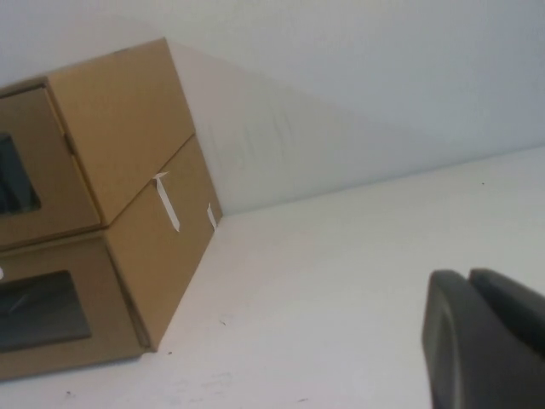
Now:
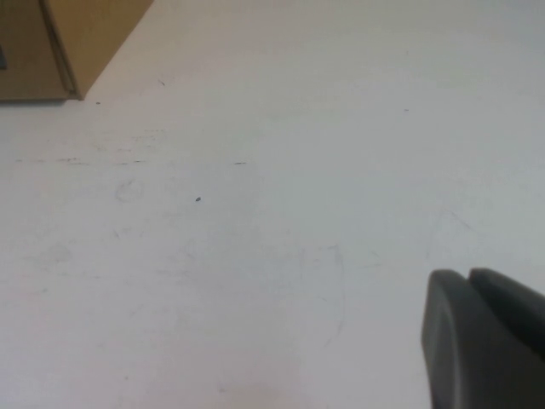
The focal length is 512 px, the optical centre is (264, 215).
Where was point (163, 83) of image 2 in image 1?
[224, 324]
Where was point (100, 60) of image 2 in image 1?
[168, 310]
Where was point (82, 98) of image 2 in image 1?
[155, 350]
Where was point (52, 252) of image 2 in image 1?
out of view
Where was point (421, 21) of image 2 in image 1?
[444, 228]
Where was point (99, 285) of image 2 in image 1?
out of view
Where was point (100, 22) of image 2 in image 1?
[166, 278]
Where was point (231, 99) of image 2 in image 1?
[285, 331]
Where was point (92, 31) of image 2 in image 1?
[160, 288]
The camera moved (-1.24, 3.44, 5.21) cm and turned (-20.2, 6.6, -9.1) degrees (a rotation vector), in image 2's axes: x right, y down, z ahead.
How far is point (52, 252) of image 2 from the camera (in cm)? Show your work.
Same point in image 1: out of view, so can't triangulate
Depth by eye ≈ 32.6 cm
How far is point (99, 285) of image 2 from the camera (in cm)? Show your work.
Same point in image 1: out of view, so can't triangulate
Depth by eye ≈ 30.2 cm
